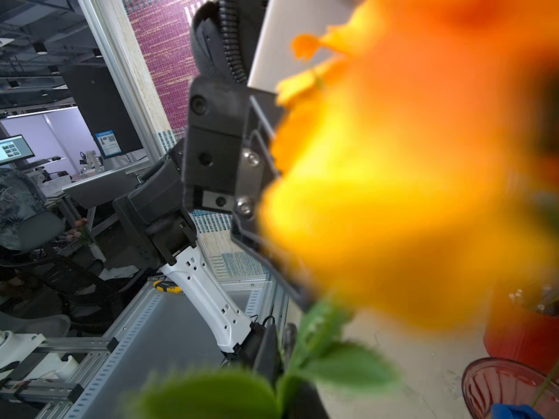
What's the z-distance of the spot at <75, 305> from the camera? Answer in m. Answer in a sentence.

The distance from the camera to the spot at <75, 305> comes out to 1.388 meters.

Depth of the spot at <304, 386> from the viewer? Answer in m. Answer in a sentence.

The range from the camera to the spot at <304, 386> is 0.065 meters.

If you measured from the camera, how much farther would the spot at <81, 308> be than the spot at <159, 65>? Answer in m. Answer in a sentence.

The depth offset of the spot at <81, 308> relative to the spot at <159, 65> is 0.807 meters.

